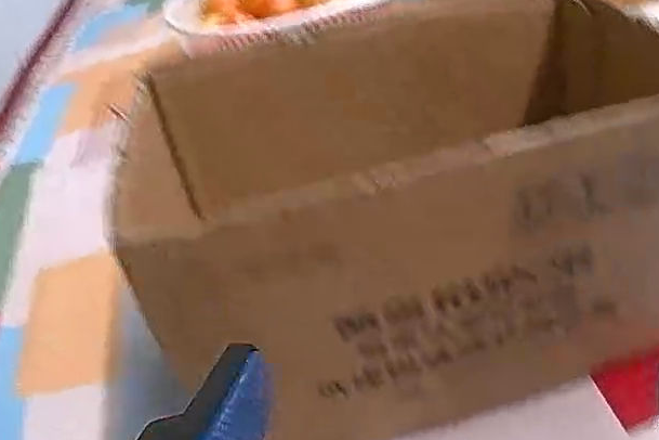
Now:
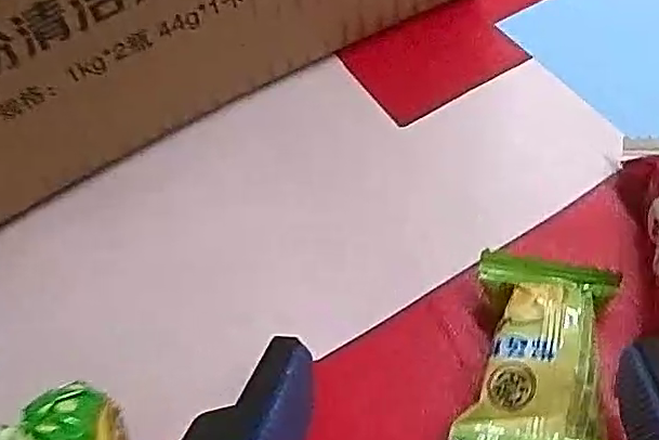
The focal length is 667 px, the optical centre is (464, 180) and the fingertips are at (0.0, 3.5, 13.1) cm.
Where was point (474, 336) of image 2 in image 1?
out of view
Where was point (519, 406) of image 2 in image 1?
out of view
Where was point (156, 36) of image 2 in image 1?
[495, 364]
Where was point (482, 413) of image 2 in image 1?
out of view
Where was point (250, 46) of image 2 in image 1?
[544, 369]
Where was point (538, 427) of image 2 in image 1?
out of view
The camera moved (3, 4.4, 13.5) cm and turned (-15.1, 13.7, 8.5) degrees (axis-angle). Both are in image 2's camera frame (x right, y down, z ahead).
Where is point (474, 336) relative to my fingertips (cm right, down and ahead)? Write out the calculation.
Match in image 1: out of view, so can't triangulate
Depth ≈ 14.4 cm
Right of the camera = (x − centre x) × depth ÷ focal length = (474 − 464) × 14.4 ÷ 667 = 0.2 cm
Down from the camera = (y − centre y) × depth ÷ focal length = (336 − 180) × 14.4 ÷ 667 = 3.4 cm
Offset = (right, down, depth) − fingertips = (0.2, 3.4, 14.4) − (0.0, 3.5, 13.1) = (0.2, -0.1, 1.3) cm
If I closed now, would that point be between the fingertips? maybe
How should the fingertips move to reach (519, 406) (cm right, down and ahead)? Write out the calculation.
Match in image 1: out of view, so can't triangulate
Depth ≈ 12.3 cm
Right of the camera ≈ 1.1 cm
Down from the camera ≈ 4.4 cm
Offset = (right, down, depth) − fingertips = (1.1, 4.4, 12.3) − (0.0, 3.5, 13.1) = (1.1, 0.9, -0.8) cm
If I closed now, would that point be between the fingertips? yes
